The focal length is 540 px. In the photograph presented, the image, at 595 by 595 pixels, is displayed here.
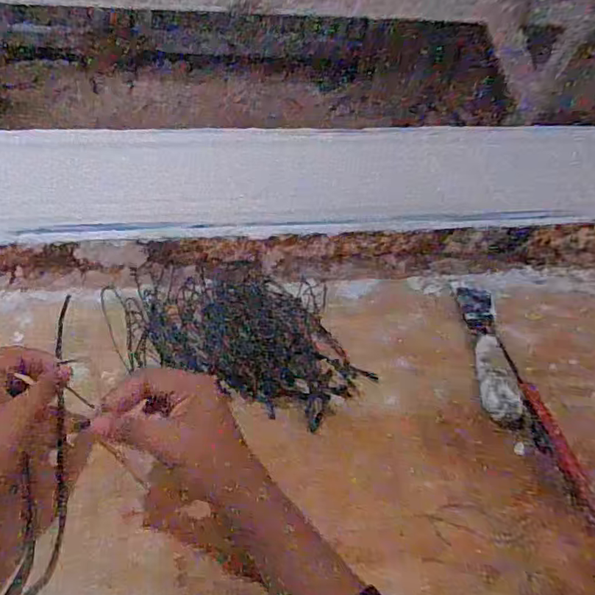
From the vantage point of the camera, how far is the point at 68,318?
1.631 ft

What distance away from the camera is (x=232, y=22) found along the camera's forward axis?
4.606 ft

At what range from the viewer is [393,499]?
0.476m

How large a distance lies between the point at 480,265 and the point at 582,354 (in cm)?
13.4

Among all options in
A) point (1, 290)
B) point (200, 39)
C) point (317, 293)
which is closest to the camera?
point (1, 290)

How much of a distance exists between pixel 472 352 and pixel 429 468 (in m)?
0.139

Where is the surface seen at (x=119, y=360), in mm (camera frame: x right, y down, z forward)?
(-170, 59, 483)

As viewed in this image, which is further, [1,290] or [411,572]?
[1,290]

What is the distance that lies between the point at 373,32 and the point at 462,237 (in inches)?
37.32

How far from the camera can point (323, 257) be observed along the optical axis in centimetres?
62.2

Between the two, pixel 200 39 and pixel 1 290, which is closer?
pixel 1 290

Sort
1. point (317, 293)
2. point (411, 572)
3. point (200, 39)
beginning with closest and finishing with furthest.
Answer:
point (411, 572) → point (317, 293) → point (200, 39)

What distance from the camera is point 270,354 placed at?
0.524 metres

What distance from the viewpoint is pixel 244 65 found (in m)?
1.546

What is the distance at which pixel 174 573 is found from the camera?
0.390 meters

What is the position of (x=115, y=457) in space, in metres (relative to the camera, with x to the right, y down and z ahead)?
(-0.150, 0.129, 0.420)

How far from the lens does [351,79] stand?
150.0cm

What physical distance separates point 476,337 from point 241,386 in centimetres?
25.5

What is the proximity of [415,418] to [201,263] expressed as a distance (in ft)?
0.833

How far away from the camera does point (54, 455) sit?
40.2 centimetres

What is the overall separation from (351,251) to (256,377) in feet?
0.677

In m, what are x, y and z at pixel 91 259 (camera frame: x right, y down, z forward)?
(-0.221, -0.040, 0.535)
